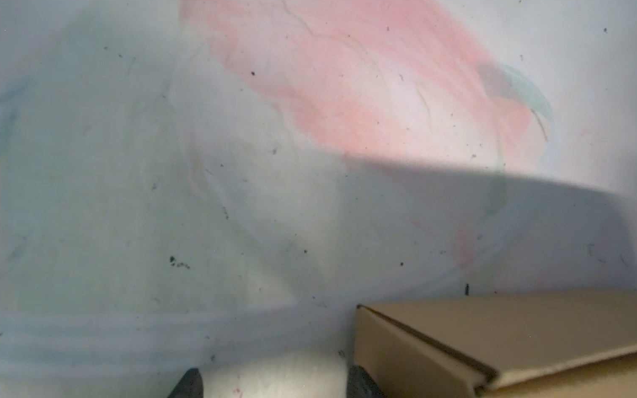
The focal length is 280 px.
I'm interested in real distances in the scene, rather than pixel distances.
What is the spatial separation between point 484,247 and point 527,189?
0.127 ft

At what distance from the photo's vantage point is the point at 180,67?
0.094m

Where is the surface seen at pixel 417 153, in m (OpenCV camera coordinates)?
(0.042, -0.018, 0.135)

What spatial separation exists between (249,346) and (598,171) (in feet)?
0.688

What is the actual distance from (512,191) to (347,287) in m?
0.101

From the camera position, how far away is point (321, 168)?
0.115 m

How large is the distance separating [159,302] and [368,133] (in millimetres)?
101

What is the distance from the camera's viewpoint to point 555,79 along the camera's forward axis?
0.571 feet

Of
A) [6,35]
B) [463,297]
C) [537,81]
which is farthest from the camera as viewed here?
[537,81]

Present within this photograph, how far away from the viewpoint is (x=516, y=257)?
16.0 cm

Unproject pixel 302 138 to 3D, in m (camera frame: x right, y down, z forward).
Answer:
(-0.007, -0.021, 0.112)

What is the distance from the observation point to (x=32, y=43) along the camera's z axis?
0.076 metres

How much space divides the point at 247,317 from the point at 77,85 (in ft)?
0.300

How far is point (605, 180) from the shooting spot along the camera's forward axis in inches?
7.51

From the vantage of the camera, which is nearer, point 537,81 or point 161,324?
point 161,324

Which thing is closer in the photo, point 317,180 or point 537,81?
point 317,180

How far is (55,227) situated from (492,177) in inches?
7.18

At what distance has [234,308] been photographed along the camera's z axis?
98mm

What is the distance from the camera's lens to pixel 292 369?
106 millimetres

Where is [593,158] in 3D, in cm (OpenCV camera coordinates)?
(14.9, -2.0, 18.6)

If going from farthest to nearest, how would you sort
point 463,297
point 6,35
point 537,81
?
1. point 537,81
2. point 463,297
3. point 6,35

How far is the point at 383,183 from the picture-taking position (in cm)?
12.7

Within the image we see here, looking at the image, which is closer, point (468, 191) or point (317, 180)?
point (317, 180)
